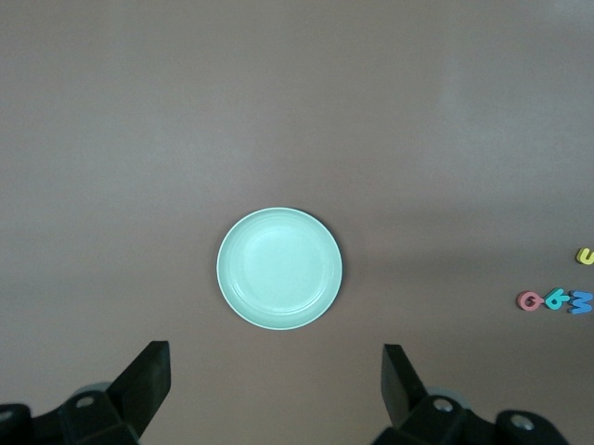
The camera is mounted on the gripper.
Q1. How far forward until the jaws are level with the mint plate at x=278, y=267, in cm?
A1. About 42.5 cm, forward only.

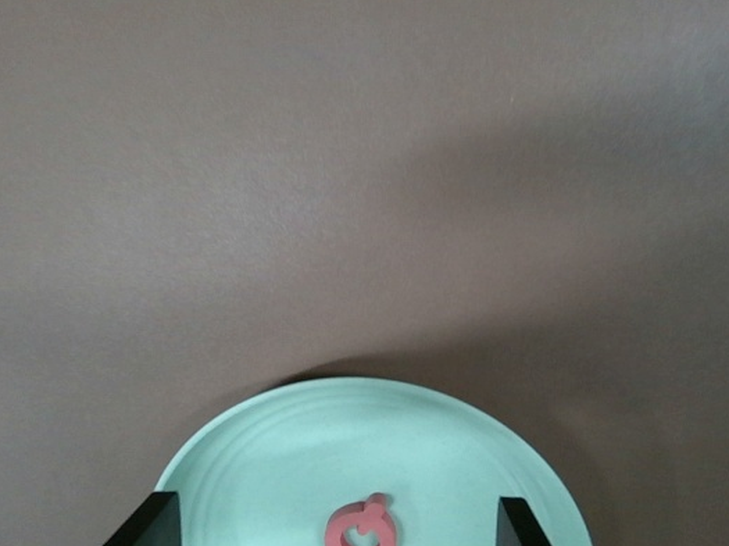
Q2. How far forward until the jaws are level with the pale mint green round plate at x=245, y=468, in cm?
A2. About 8.1 cm, forward only.

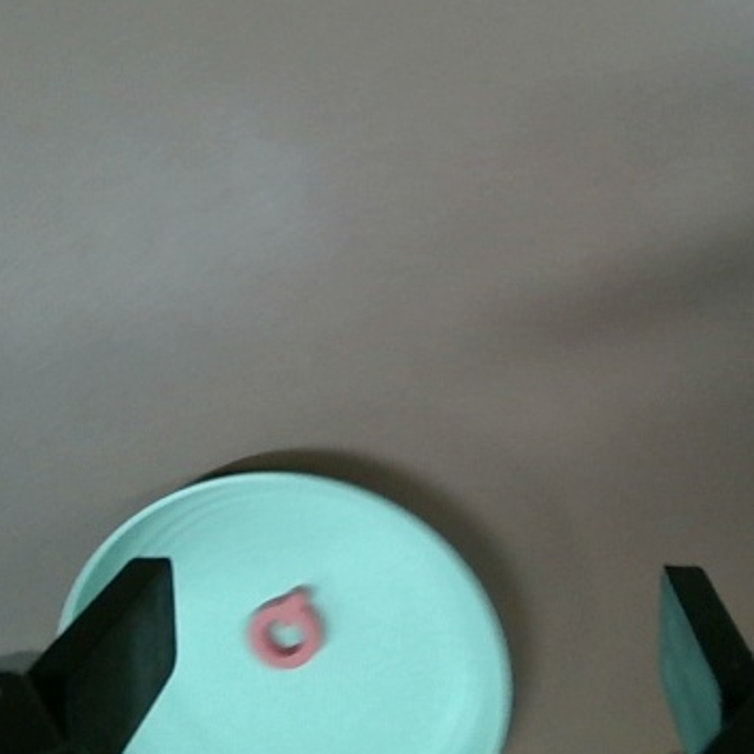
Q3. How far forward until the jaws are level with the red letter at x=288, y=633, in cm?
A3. About 20.6 cm, forward only.

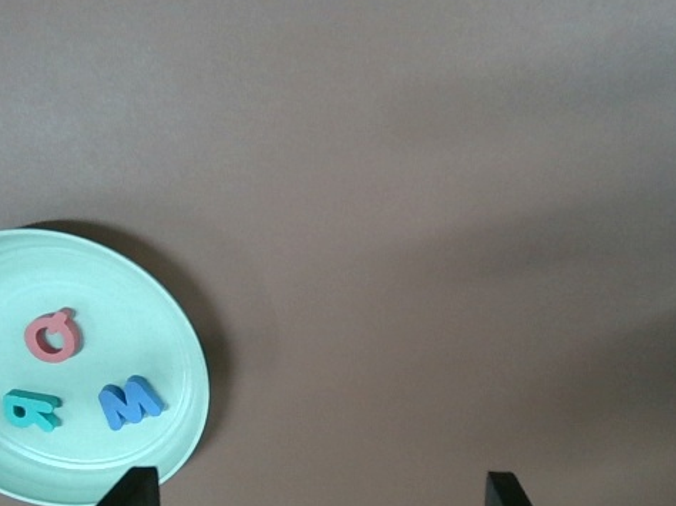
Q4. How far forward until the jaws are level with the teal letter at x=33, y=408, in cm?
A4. About 20.6 cm, forward only.

